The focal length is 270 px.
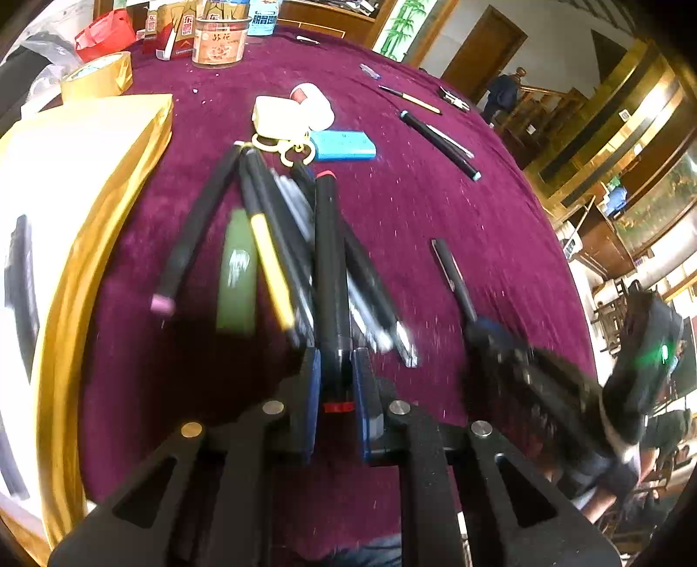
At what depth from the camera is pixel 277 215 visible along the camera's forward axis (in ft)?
0.498

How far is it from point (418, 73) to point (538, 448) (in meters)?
0.840

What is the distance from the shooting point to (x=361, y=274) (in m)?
0.161

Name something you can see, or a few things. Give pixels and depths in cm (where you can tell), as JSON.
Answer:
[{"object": "maroon counter", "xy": [435, 209], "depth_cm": 24.7}, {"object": "yellow pen", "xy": [270, 270], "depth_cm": 14.3}, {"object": "gold-edged tray", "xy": [108, 209]}, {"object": "green tube", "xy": [237, 270], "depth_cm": 13.9}, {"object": "red cap", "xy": [338, 408], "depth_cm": 11.3}]

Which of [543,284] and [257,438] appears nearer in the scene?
[257,438]

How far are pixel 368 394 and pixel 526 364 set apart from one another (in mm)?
120

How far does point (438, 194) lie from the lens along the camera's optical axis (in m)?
0.262

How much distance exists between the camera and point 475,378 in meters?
0.174

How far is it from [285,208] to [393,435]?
138 millimetres

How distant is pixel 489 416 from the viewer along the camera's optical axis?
163 mm

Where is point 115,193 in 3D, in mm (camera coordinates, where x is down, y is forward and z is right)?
(-52, 105, -122)

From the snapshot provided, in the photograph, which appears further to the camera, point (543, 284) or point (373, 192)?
point (543, 284)

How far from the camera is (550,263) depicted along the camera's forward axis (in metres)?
0.309

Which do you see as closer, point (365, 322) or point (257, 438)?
point (257, 438)

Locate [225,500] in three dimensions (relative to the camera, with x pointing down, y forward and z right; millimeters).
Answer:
(44, 39, -23)

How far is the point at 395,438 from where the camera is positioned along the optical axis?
0.065 metres

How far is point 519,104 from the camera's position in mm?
2028

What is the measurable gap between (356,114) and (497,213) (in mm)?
225
